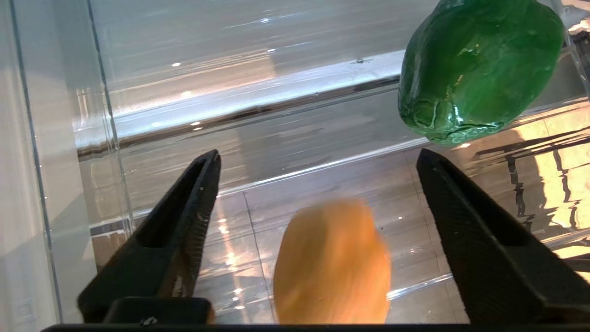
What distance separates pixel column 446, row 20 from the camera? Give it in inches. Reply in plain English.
Relative to the camera, pixel column 446, row 20 sits at a depth of 5.9 in.

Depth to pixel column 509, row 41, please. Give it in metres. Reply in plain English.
Looking through the camera, pixel column 509, row 41 is about 0.138 m away.

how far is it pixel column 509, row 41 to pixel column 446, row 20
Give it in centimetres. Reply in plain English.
The distance separating pixel column 509, row 41 and pixel column 446, row 20 is roughly 3.1 cm.

